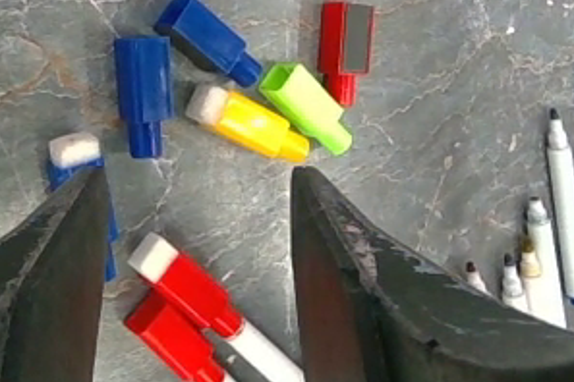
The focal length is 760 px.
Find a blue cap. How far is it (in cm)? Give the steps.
Position in the image: (194, 29)
Edges: (167, 6), (256, 80)
Span in the image = √((256 - 167)² + (80 - 6)²) = 116 px
Actual span ≈ 3.5 cm
Depth = focal length × actual span / span in the image = 760 × 3.5 / 116 = 22.9 cm
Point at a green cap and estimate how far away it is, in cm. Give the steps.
Position in the image: (288, 83)
Edges: (271, 68), (349, 146)
Span in the image = √((349 - 271)² + (146 - 68)²) = 110 px
Actual span ≈ 3.6 cm
Depth = focal length × actual span / span in the image = 760 × 3.6 / 110 = 24.9 cm
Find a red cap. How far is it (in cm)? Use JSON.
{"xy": [155, 321], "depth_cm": 21.0}
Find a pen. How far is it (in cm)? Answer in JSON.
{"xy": [569, 218], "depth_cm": 30.9}
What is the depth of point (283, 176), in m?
0.24
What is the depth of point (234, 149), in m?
0.23
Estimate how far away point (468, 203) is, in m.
0.29
